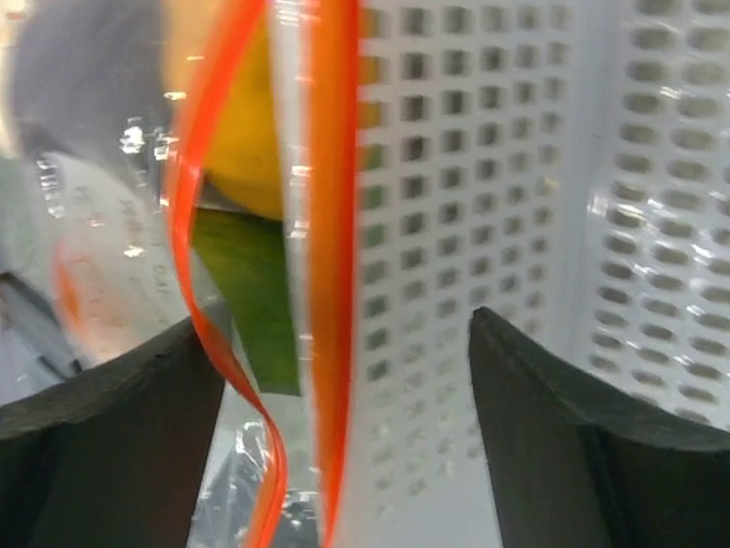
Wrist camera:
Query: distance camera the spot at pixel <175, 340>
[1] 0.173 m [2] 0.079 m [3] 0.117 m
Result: [3] 0.117 m
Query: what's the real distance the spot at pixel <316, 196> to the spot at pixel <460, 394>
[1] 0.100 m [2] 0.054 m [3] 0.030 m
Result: [1] 0.100 m
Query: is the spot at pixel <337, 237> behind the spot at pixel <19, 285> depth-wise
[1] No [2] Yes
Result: [1] No
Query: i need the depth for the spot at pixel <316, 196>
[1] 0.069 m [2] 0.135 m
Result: [2] 0.135 m
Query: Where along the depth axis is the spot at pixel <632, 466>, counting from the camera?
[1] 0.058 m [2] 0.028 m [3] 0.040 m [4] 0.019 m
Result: [1] 0.058 m
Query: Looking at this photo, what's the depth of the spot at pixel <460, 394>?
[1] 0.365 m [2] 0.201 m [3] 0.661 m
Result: [2] 0.201 m
